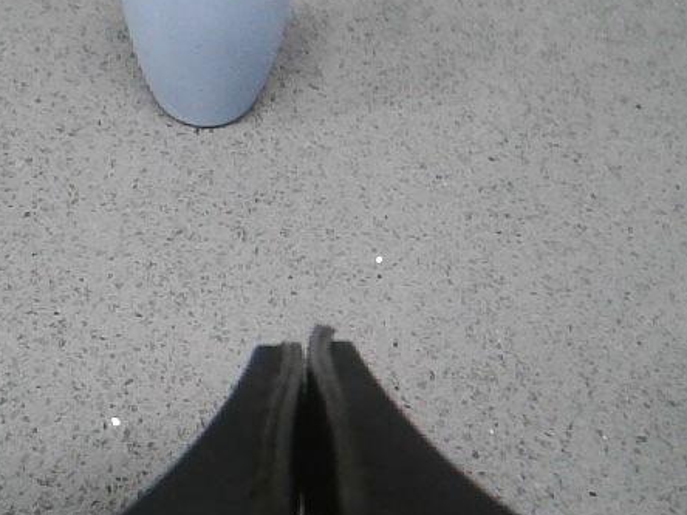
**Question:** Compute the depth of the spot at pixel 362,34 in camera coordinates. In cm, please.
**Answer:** 41.9

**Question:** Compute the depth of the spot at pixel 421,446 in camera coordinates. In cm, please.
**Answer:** 8.3

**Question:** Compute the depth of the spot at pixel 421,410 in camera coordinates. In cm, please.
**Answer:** 32.5

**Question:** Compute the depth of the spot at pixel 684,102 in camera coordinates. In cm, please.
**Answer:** 43.4

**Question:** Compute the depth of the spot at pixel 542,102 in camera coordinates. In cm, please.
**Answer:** 41.7

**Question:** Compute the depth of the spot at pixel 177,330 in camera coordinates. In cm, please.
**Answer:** 32.3

